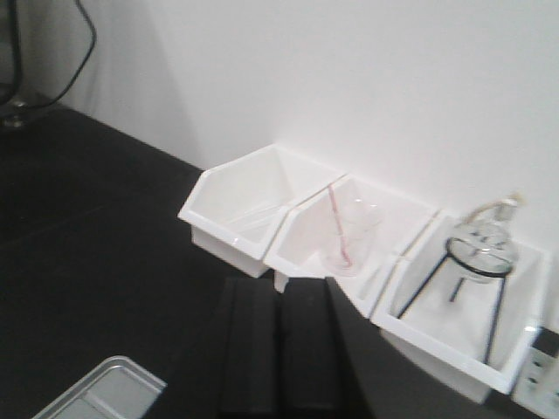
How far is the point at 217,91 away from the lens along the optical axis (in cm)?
83.2

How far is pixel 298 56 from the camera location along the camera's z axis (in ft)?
2.345

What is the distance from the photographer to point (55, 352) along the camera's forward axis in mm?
467

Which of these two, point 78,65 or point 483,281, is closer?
point 483,281

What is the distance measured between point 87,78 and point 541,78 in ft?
3.083

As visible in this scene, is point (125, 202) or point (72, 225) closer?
point (72, 225)

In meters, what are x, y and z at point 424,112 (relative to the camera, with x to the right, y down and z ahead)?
(0.208, -0.123, 0.632)

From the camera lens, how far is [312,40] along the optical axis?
692 millimetres

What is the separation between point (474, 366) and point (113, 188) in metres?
0.642

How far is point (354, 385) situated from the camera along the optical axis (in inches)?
2.88

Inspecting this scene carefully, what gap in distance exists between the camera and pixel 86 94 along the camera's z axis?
1.063 m

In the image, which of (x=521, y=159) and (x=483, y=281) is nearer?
(x=483, y=281)

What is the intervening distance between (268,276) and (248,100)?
33.6 cm

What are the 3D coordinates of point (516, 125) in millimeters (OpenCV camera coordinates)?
(309, -94, 573)

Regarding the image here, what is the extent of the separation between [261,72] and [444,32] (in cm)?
30.9

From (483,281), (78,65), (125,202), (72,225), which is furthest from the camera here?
(78,65)

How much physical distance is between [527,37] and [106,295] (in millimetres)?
617

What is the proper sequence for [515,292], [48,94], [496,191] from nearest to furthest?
[515,292] < [496,191] < [48,94]

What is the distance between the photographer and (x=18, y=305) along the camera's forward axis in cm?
51.9

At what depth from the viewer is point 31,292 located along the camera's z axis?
540 millimetres

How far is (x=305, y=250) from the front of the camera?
0.642 metres

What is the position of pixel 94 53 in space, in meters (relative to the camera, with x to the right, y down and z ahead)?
(-0.427, -0.329, 0.998)

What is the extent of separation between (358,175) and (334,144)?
6.7 centimetres
